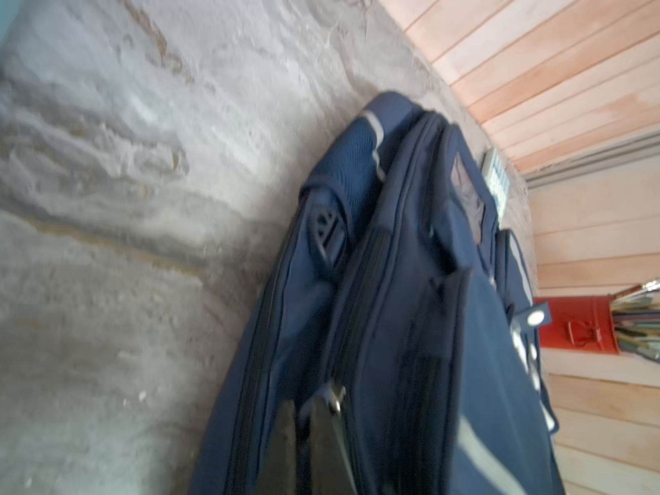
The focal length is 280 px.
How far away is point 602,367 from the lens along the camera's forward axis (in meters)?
0.642

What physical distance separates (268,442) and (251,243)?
0.367 feet

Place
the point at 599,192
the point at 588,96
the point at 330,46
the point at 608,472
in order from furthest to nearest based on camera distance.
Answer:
the point at 599,192, the point at 608,472, the point at 588,96, the point at 330,46

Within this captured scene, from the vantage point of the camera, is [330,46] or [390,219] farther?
[330,46]

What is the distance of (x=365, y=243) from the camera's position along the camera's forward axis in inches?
6.25

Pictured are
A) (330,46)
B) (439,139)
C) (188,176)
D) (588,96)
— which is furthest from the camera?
(588,96)

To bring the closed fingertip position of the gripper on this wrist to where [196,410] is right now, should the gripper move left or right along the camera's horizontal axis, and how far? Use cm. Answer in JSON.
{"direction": "left", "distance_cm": 6.4}

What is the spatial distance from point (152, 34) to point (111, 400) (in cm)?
19.3

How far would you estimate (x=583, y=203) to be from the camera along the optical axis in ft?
2.352

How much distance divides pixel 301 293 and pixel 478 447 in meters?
0.094

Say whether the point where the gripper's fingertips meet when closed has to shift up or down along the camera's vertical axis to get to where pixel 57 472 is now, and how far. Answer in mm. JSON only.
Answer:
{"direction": "down", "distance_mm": 37}

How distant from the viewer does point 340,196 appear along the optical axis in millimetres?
175

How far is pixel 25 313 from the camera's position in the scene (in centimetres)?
10.5

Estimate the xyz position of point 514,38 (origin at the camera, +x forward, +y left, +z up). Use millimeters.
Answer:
(458, -275, 295)

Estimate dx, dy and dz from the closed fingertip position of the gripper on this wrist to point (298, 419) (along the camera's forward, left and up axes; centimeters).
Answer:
(-0.2, 0.0, 0.0)

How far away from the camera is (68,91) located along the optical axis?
12.7cm

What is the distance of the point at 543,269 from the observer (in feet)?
2.433

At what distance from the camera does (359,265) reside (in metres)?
0.150

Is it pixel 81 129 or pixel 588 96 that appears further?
pixel 588 96

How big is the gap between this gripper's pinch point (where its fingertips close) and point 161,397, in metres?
0.091

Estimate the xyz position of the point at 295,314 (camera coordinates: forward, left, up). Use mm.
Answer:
(138, 18, -32)

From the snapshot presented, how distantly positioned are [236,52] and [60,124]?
125mm

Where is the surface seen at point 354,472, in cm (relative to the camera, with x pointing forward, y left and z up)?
(10.6, -0.9, -8.1)

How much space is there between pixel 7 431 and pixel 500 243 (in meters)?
0.367

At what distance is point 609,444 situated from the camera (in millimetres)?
611

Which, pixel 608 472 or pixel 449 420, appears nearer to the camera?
pixel 449 420

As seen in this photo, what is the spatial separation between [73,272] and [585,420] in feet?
2.969
